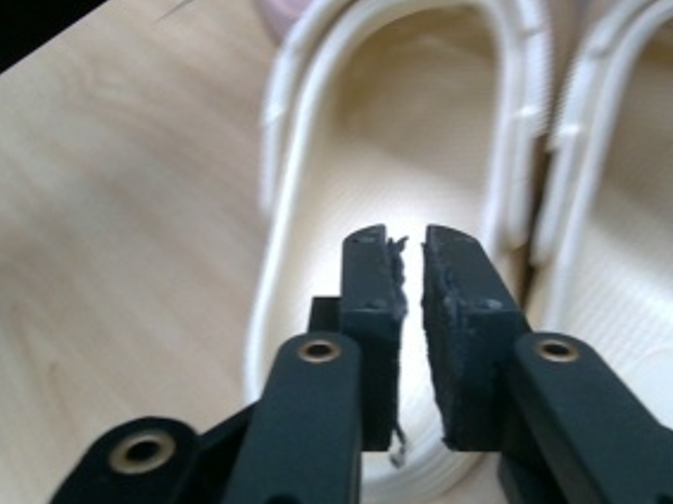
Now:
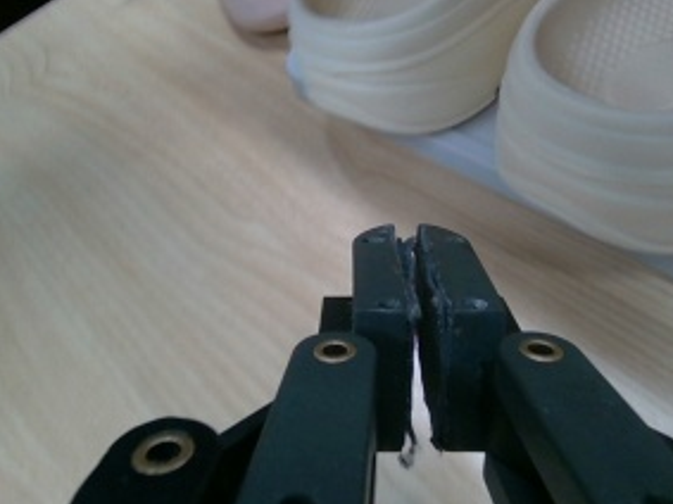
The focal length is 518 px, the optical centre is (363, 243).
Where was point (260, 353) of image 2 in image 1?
hidden
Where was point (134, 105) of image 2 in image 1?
[189, 118]
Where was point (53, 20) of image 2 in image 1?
[94, 30]
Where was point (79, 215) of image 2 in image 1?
[152, 222]
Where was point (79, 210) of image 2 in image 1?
[151, 217]
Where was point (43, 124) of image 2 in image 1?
[102, 135]
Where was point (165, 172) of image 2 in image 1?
[229, 182]
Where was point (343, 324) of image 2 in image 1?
on the gripper
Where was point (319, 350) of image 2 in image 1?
on the gripper
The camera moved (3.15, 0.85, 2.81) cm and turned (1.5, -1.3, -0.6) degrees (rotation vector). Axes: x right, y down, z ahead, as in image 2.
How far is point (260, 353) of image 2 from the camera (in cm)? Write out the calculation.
Same point in image 1: hidden, so can't triangulate
Depth by eye ≈ 18.4 cm
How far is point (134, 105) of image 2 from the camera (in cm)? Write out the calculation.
Same point in image 1: (189, 118)
Lens distortion: small
With the camera's turn undone = (189, 118) rotated by (-1.5, 1.3, 0.6) degrees = (204, 131)
Shift in x = 204 - 134 = 70 px
Pixels from centre = 204 - 363 = -159 px
Depth = (focal length · move right - pixels from centre · move ahead) / shift = (518 · 3.15 - (-159) · 2.81) / 70 = (1631.7 - (-446.79)) / 70 = 2078.49 / 70 = 29.7 cm
